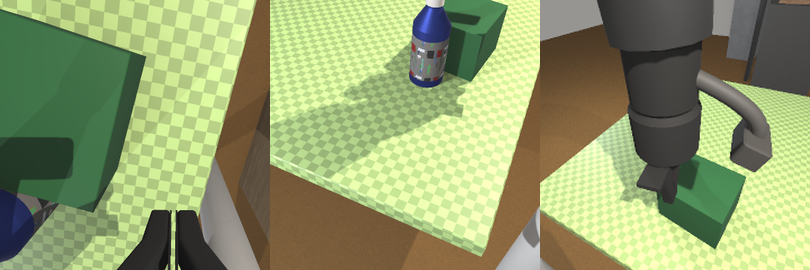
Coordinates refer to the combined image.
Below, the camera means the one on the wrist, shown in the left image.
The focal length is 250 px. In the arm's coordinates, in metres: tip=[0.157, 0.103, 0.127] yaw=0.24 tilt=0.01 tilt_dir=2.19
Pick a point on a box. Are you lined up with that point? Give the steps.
Box: at (41, 106)
Where the gripper would land: (175, 125)
Gap right in the image: about -0.099 m
Gap up in the image: about 0.037 m
Image right, in the arm's axes = (cos(yaw), sin(yaw)) = (cos(0.24), sin(0.24)) = (0.971, 0.238)
Image up, in the arm's axes = (-sin(yaw), cos(yaw)) = (-0.238, 0.971)
Move = gap right * image right + gap up * image up = -0.099 * (0.971, 0.238) + 0.037 * (-0.238, 0.971) = (-0.105, 0.012) m
Target = tip + move = (0.157, 0.103) + (-0.105, 0.012) = (0.052, 0.115) m
Distance to move = sqrt((-0.105)^2 + 0.012^2) = 0.106 m
Lined up (within 0.02 m)? 0.106 >= 0.02, so no
